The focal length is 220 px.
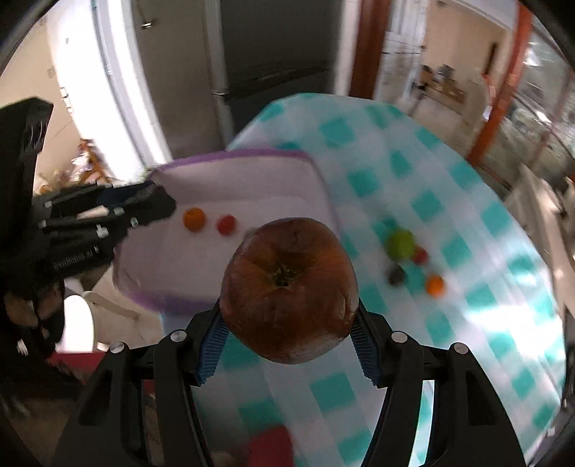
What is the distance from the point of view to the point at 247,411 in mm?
244

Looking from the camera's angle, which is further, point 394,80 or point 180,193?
point 394,80

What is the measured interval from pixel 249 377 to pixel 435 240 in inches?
16.34

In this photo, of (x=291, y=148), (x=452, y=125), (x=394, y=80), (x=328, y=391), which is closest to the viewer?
(x=328, y=391)

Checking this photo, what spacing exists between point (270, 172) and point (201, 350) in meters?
0.370

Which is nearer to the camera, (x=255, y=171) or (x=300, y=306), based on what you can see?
(x=300, y=306)

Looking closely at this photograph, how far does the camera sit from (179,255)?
376 mm

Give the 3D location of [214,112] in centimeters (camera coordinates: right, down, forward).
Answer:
(-25.1, -42.3, 62.6)

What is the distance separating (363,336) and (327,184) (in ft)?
1.274

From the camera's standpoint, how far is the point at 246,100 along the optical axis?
61.0cm

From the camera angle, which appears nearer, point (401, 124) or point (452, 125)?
point (401, 124)

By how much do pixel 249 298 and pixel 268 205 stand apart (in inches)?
14.83

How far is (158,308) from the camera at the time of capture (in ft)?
0.915

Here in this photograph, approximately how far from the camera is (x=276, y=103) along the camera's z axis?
0.351 m

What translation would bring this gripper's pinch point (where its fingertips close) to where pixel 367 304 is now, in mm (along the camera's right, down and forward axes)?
(129, 74, 213)

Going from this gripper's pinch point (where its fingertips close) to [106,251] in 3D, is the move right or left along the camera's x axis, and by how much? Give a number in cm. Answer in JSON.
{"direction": "left", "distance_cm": 9.8}

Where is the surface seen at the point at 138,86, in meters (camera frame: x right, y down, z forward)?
(-0.745, -0.751, 0.701)

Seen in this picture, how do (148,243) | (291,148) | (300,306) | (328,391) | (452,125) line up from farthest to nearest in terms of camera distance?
(452,125) → (291,148) → (148,243) → (328,391) → (300,306)

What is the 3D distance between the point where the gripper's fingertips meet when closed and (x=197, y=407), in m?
0.281

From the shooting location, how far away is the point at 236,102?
58.3 cm

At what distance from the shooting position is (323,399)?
0.258 meters

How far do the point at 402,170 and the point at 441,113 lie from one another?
12.188 feet

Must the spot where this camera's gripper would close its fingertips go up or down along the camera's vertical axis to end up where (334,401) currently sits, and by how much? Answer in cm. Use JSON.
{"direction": "down", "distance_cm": 20.3}

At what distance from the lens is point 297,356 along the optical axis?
0.266 ft

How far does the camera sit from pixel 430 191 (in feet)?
1.255

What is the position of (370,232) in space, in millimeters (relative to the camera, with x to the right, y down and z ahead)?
(162, -13, 422)

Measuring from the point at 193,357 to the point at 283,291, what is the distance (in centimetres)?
4.2
